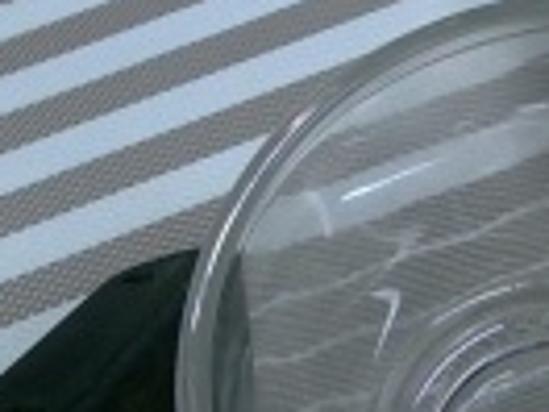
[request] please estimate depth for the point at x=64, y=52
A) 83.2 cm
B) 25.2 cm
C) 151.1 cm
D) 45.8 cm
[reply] B
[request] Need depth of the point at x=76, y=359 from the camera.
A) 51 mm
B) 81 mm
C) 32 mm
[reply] B
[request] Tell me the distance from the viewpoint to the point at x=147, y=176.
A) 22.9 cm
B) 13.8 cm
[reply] A
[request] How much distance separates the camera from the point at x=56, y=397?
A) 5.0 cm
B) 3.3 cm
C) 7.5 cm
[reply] C
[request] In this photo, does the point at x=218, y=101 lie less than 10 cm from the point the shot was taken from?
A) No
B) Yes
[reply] A
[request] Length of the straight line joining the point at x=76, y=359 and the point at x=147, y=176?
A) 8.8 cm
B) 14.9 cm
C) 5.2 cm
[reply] B
